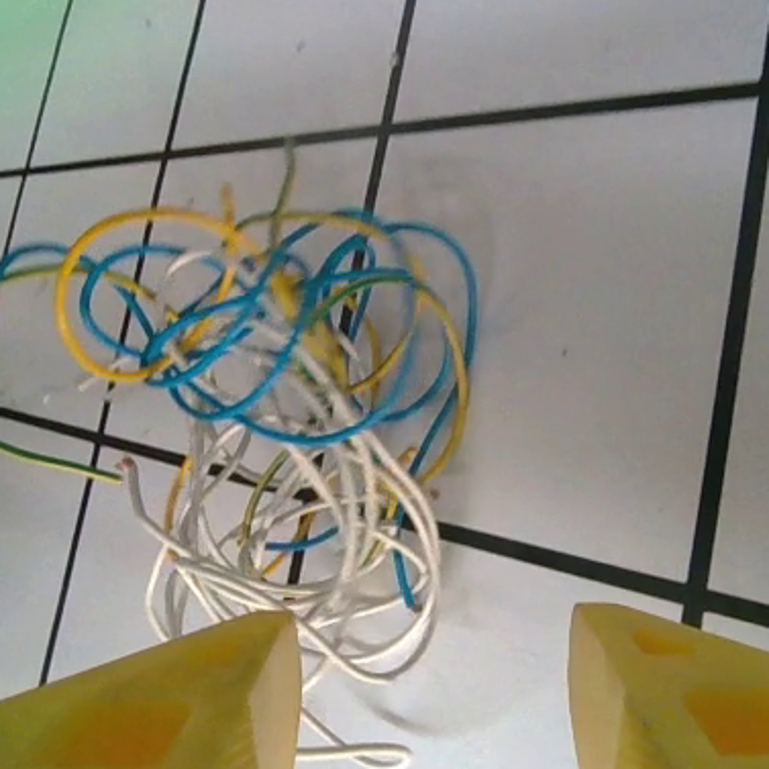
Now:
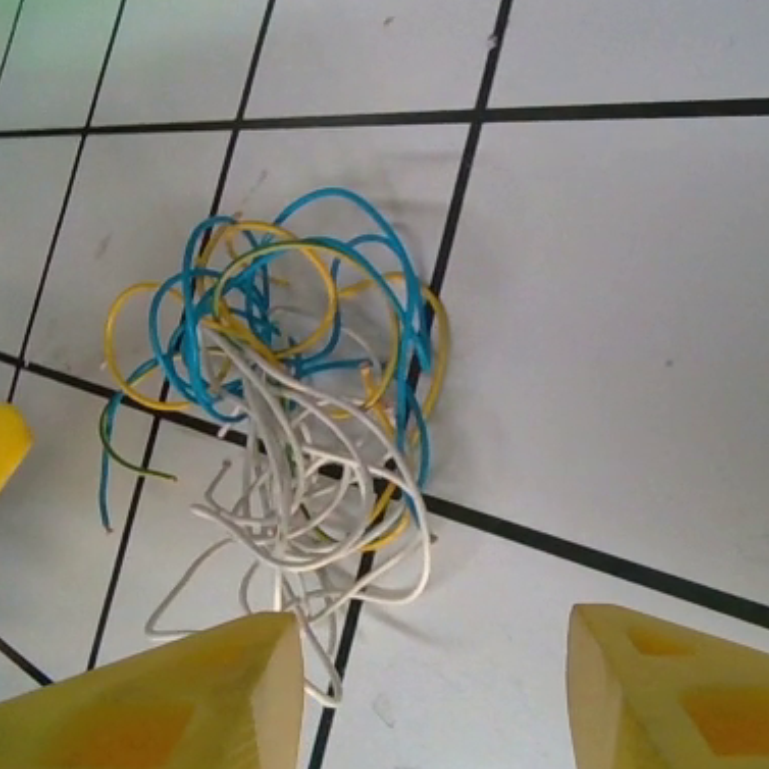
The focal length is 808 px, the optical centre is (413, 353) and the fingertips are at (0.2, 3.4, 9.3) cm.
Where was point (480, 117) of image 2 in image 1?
[386, 131]
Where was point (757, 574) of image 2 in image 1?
[653, 549]
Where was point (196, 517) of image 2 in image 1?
[140, 531]
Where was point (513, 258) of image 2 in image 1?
[419, 264]
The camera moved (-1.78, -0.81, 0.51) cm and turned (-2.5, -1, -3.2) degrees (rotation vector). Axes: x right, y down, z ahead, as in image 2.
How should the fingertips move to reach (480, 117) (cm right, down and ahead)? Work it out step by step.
Match in image 1: (386, 131)
Lens distortion: small
With the camera's turn undone = (386, 131) rotated by (2.5, 1, 3.2) degrees = (413, 92)
Parallax in x = 413 - 480 = -67 px
Pixels from centre = 413 - 413 = 0 px
Depth = (focal length * move right - pixels from centre * move ahead) / parallax = (808 * (-1.78) - 0 * 0.51) / (-67) = (-1438.24 - 0) / (-67) = -1438.24 / (-67) = 21.5 cm
Right of the camera = (x - centre x) * depth / focal length = (480 - 413) * 21.5 / 808 = 1.8 cm
Down from the camera = (y - centre y) * depth / focal length = (117 - 353) * 21.5 / 808 = -6.3 cm
Offset = (right, down, depth) - fingertips = (1.8, -6.3, 21.5) - (0.2, 3.4, 9.3) = (1.6, -9.7, 12.2) cm
Would the fingertips close on that exact spot? no
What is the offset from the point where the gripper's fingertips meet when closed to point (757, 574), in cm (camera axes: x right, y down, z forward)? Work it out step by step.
Match in image 1: (653, 549)
Lens distortion: small
With the camera's turn undone = (653, 549) rotated by (2.5, 1, 3.2) degrees = (656, 526)
Parallax in x = 656 - 757 = -101 px
Pixels from centre = 656 - 413 = 243 px
Depth = (focal length * move right - pixels from centre * move ahead) / parallax = (808 * (-1.78) - 243 * 0.51) / (-101) = (-1438.24 - 123.93) / (-101) = -1562.17 / (-101) = 15.5 cm
Right of the camera = (x - centre x) * depth / focal length = (757 - 413) * 15.5 / 808 = 6.6 cm
Down from the camera = (y - centre y) * depth / focal length = (574 - 353) * 15.5 / 808 = 4.2 cm
Offset = (right, down, depth) - fingertips = (6.6, 4.2, 15.5) - (0.2, 3.4, 9.3) = (6.4, 0.8, 6.2) cm
Would the fingertips close on that exact spot? no
